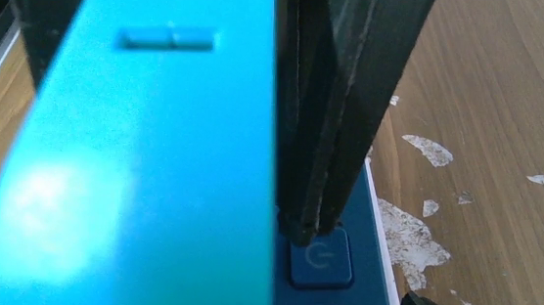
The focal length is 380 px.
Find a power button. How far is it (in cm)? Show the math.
Position in the image: (322, 264)
Edge pixels: (291, 258), (349, 258)
Apparent size = 349 - 291 = 58 px
True size ~ 1.2 cm
Distance from the camera = focal length * true size / apparent size = 380 * 1.2 / 58 = 7.9 cm
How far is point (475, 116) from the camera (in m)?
0.211
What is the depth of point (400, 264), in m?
0.169
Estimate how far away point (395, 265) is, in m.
0.169
